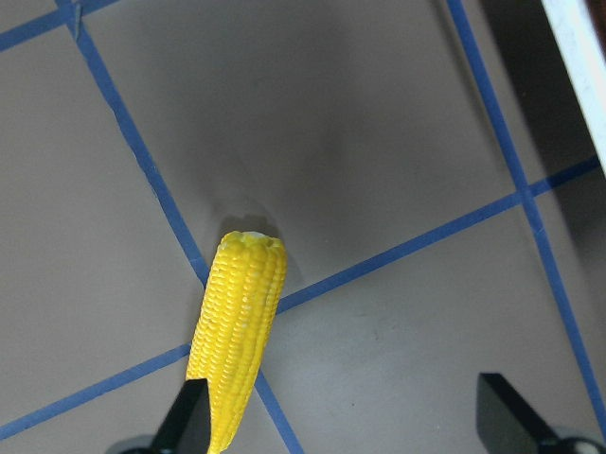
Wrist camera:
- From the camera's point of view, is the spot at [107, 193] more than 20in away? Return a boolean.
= false
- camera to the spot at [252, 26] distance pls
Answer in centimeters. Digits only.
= 29.3
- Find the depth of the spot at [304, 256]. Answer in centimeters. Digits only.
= 32.1
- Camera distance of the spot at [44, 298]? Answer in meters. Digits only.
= 0.308
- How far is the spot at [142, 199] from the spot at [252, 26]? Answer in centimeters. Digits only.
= 13.9
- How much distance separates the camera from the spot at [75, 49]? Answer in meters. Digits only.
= 0.283
